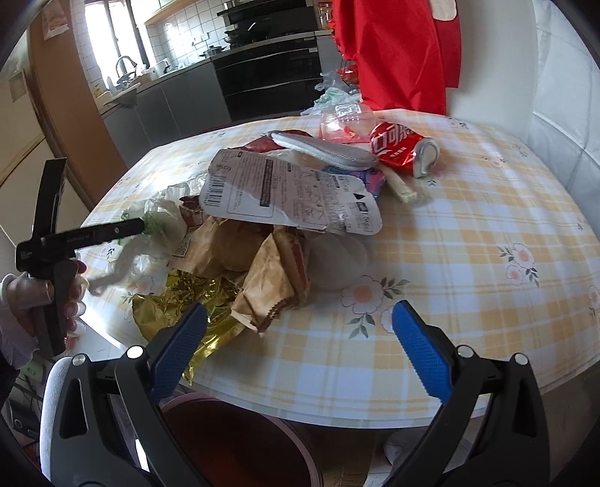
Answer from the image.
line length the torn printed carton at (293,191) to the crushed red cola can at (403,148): 20 centimeters
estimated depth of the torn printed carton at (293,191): 22 centimeters
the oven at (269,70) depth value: 154 centimeters
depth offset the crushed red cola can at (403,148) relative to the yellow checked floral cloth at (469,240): 9 centimeters
